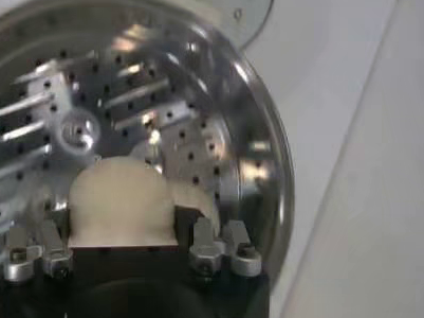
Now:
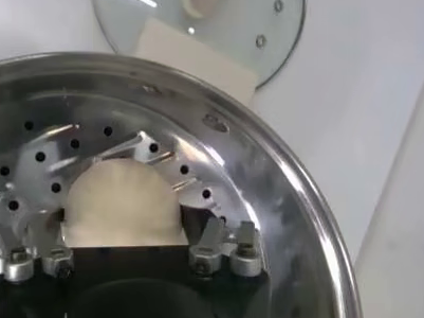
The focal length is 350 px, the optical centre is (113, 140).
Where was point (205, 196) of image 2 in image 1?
[189, 106]
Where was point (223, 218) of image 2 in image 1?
[202, 122]
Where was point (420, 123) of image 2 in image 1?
[376, 80]
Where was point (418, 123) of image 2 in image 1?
[374, 80]
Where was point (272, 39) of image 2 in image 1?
[247, 12]
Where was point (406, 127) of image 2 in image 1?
[364, 84]
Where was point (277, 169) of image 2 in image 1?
[232, 69]
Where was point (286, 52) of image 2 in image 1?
[259, 22]
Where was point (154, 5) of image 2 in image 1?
out of view
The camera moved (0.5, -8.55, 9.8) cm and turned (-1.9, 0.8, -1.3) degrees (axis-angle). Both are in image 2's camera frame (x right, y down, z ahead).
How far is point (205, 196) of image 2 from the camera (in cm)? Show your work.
Same point in image 1: (189, 106)
Lens distortion: small
Corrected for the turn = (189, 106) rotated by (1.9, -0.8, 1.3) degrees = (185, 96)
Parallax in y = 96 − 196 = -100 px
Pixels from centre = 96 − 140 = -44 px
Depth = (focal length × move down − pixels from centre × move ahead) / parallax = (350 × (-8.55) − (-44) × 9.8) / (-100) = (-2992.5 − (-431.2)) / (-100) = -2561.3 / (-100) = 25.6 cm
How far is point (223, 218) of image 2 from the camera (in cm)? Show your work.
Same point in image 1: (202, 122)
Lens distortion: small
Corrected for the turn = (202, 122) rotated by (1.9, -0.8, 1.3) degrees = (198, 112)
Parallax in y = 112 − 218 = -106 px
Pixels from centre = 112 − 140 = -28 px
Depth = (focal length × move down − pixels from centre × move ahead) / parallax = (350 × (-8.55) − (-28) × 9.8) / (-106) = (-2992.5 − (-274.4)) / (-106) = -2718.1 / (-106) = 25.6 cm
